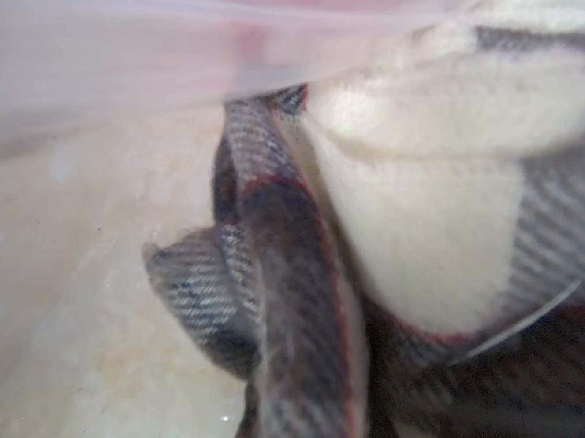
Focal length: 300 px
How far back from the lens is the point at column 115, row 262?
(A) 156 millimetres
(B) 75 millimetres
(A) 156 millimetres
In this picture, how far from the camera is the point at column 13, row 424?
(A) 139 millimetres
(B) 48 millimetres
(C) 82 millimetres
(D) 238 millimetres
(A) 139 millimetres
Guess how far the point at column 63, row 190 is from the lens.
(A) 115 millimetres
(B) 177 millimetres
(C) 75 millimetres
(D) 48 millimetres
(B) 177 millimetres
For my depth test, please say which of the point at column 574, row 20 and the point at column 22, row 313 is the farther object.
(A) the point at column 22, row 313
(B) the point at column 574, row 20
(A) the point at column 22, row 313
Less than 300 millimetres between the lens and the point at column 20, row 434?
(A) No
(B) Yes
(B) Yes
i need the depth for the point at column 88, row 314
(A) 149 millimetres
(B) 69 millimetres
(A) 149 millimetres
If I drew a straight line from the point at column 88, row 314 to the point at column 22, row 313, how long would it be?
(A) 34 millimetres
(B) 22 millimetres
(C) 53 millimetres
(A) 34 millimetres
